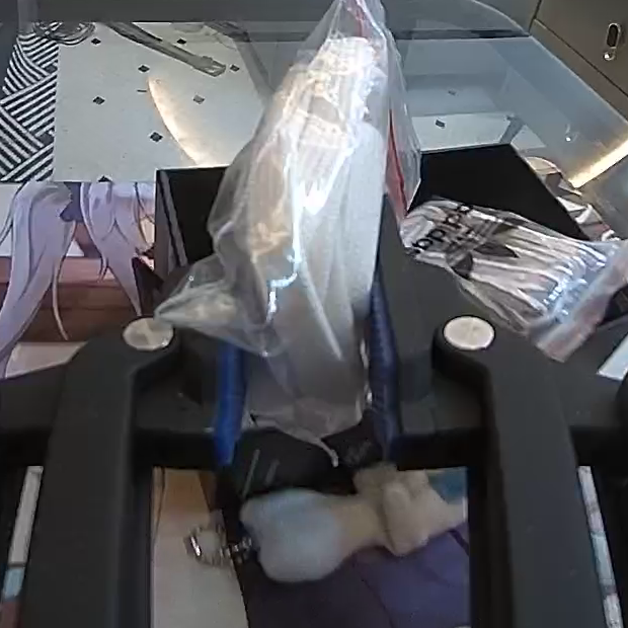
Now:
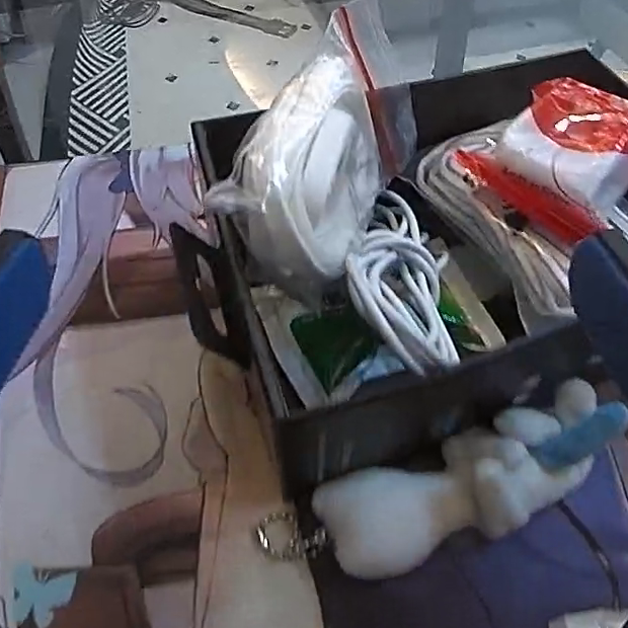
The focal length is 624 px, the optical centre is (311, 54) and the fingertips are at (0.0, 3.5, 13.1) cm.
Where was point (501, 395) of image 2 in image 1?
[412, 434]
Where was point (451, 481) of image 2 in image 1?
[361, 503]
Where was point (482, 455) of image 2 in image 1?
[390, 481]
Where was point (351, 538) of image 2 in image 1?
[274, 546]
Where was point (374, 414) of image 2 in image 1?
[298, 441]
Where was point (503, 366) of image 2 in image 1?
[419, 409]
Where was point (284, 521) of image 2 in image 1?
[213, 530]
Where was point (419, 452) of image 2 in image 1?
[332, 477]
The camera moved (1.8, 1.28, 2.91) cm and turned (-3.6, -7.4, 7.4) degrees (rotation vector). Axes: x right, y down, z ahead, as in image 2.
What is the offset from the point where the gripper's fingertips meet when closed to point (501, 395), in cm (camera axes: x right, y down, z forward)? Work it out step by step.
Match in image 1: (412, 434)
Lens distortion: too large to triangulate
Estimated depth ≈ 16.0 cm
Right of the camera ≈ 5.7 cm
Down from the camera ≈ 10.2 cm
From the fingertips = (right, down, depth) − fingertips = (5.7, 10.2, 16.0) − (0.0, 3.5, 13.1) = (5.7, 6.7, 2.9) cm
Between the fingers? no
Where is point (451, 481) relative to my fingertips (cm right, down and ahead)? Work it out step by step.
Match in image 1: (361, 503)
Lens distortion: too large to triangulate
Estimated depth ≈ 15.3 cm
Right of the camera ≈ 4.2 cm
Down from the camera ≈ 12.9 cm
From the fingertips = (right, down, depth) − fingertips = (4.2, 12.9, 15.3) − (0.0, 3.5, 13.1) = (4.2, 9.4, 2.2) cm
Between the fingers? no
